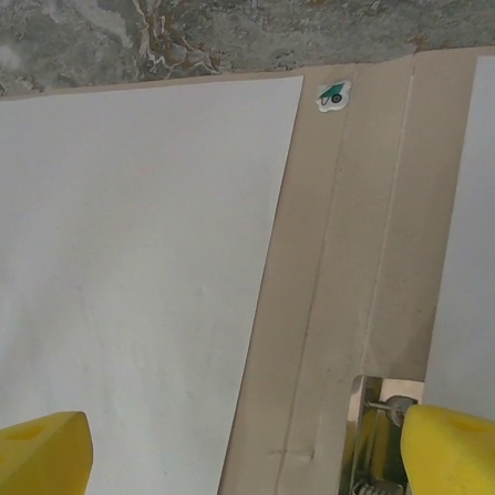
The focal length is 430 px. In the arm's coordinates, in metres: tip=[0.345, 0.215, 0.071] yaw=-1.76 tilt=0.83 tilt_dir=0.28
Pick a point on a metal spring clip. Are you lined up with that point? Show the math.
Metal spring clip: at (379, 465)
Going straight down, the gripper lands at: (317, 416)
Error right in the image ≈ 0.019 m
Error up in the image ≈ -0.013 m
Image right, in the arm's axes = (cos(yaw), sin(yaw)) = (cos(-1.76), sin(-1.76)) = (-0.188, -0.982)
Image up, in the arm's axes = (-sin(yaw), cos(yaw)) = (0.982, -0.188)
Move = error right × image right + error up × image up = 0.019 × (-0.188, -0.982) + (-0.013) × (0.982, -0.188) = (-0.016, -0.016) m
Target = tip + move = (0.345, 0.215) + (-0.016, -0.016) = (0.329, 0.199) m
Distance to move = √((-0.016)² + (-0.016)²) = 0.023 m
Lined up (within 0.02 m)? 0.023 ≥ 0.02, so no
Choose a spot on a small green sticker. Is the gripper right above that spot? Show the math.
Small green sticker: at (332, 96)
Going straight down, the gripper lands at: (317, 416)
Error right in the image ≈ 0.014 m
Error up in the image ≈ 0.111 m
Image right, in the arm's axes = (cos(yaw), sin(yaw)) = (cos(-1.76), sin(-1.76)) = (-0.188, -0.982)
Image up, in the arm's axes = (-sin(yaw), cos(yaw)) = (0.982, -0.188)
Move = error right × image right + error up × image up = 0.014 × (-0.188, -0.982) + 0.111 × (0.982, -0.188) = (0.106, -0.035) m
Target = tip + move = (0.345, 0.215) + (0.106, -0.035) = (0.451, 0.180) m
Distance to move = √(0.106² + (-0.035)²) = 0.112 m
Lined up (within 0.02 m)? 0.112 ≥ 0.02, so no
